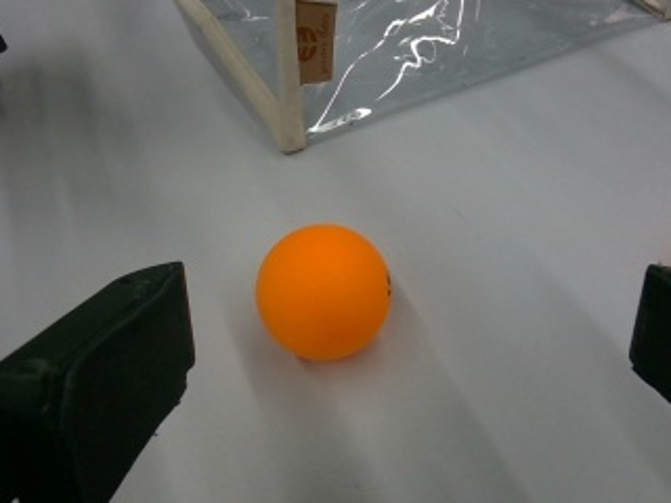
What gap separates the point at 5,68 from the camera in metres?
0.25

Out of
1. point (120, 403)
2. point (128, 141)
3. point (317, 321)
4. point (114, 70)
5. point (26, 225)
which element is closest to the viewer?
point (120, 403)

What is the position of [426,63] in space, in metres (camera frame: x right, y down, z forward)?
(0.049, -0.100, 0.238)

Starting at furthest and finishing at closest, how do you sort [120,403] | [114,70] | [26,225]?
[114,70] > [26,225] > [120,403]

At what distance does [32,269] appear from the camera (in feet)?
0.58

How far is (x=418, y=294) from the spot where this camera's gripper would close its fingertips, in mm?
49

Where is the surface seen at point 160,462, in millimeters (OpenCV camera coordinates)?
(-49, 60, 133)

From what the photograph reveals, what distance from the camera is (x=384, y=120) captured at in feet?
0.70

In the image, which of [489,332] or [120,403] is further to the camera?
[489,332]

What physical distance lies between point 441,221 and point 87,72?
0.20 m

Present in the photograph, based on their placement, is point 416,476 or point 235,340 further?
point 235,340

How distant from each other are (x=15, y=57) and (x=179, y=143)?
0.408 ft

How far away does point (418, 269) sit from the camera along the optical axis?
0.540 ft

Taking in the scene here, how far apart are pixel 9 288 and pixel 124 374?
13.6cm

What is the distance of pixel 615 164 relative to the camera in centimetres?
18.8

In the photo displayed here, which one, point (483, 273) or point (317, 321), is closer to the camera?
point (317, 321)

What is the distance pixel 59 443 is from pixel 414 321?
11.3cm

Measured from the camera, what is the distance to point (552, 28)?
0.25 metres

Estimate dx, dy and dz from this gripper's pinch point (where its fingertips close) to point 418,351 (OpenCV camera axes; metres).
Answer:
(0.009, 0.026, 0.035)

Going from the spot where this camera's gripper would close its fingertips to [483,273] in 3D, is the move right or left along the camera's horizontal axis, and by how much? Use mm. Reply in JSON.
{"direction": "right", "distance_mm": 36}

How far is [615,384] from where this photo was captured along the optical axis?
135 mm

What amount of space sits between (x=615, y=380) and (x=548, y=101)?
14.0 cm

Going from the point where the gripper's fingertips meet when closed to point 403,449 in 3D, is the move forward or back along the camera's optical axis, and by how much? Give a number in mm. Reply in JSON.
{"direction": "forward", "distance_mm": 18}

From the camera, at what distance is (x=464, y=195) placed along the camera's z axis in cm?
18.3

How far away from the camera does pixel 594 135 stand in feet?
0.66

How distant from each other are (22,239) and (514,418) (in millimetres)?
189

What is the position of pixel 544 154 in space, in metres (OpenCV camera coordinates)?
(0.092, -0.043, 0.194)
